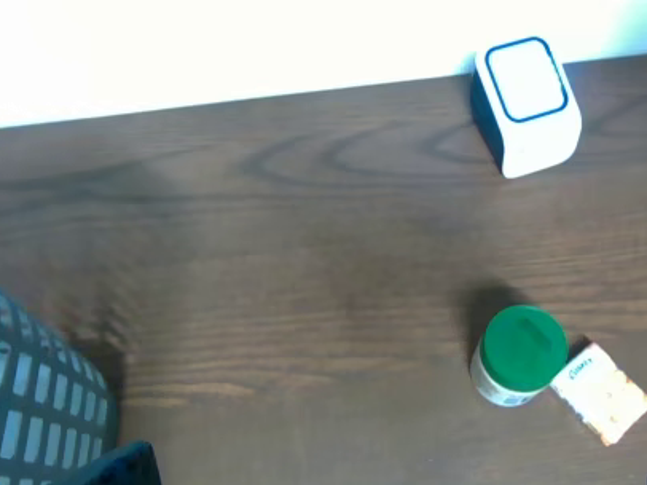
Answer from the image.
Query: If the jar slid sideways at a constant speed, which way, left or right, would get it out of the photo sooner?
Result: right
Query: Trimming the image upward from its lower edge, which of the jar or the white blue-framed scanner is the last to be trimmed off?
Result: the white blue-framed scanner
